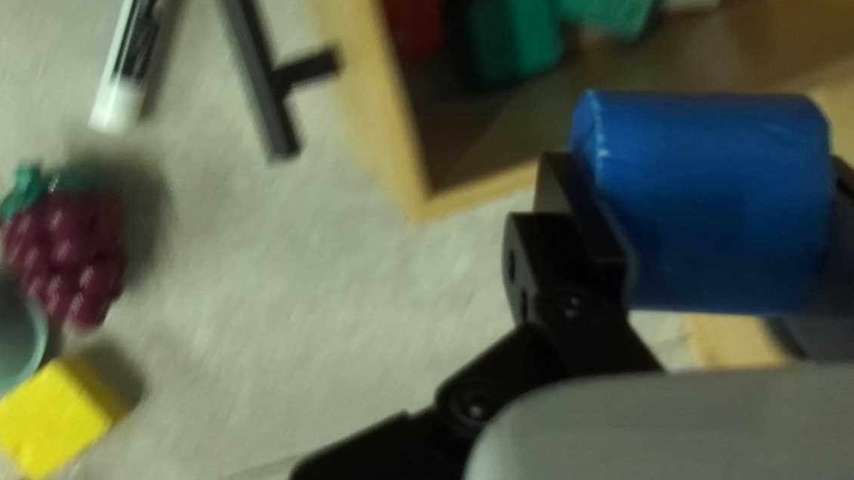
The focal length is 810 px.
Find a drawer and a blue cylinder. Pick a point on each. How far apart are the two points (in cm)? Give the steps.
Drawer: at (803, 30), depth: about 26.2 cm
Blue cylinder: at (707, 172), depth: about 13.8 cm
Gap across the image: about 9.8 cm
Depth gap = 26.2 - 13.8 = 12.4 cm
Straight-line distance = sqrt(gap across the image^2 + depth gap^2) = sqrt(9.8^2 + 12.4^2) = 15.8 cm
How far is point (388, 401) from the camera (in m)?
0.391
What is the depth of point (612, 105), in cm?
14.7
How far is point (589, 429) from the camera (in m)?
0.076
